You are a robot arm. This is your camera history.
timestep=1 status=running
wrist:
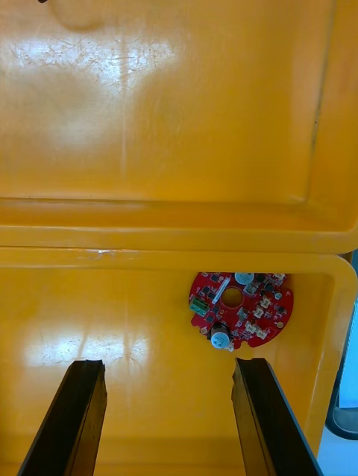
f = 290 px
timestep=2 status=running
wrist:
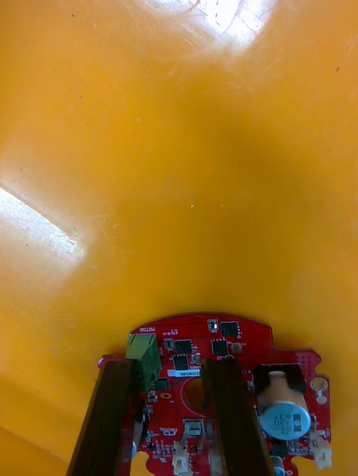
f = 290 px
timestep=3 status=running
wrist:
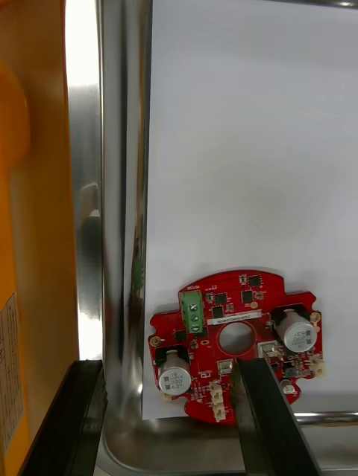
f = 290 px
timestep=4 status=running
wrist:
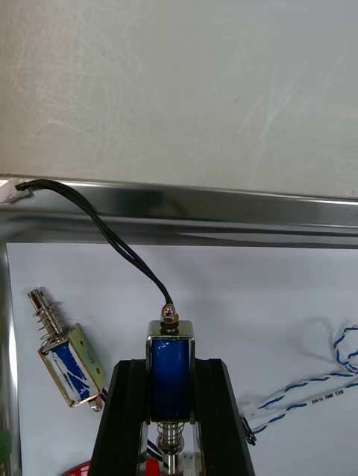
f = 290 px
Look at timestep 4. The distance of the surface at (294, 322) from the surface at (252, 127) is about 4in.
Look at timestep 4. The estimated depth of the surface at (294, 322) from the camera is 6in.
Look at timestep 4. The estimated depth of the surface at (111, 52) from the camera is 5in.
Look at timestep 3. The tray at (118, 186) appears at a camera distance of 5in.
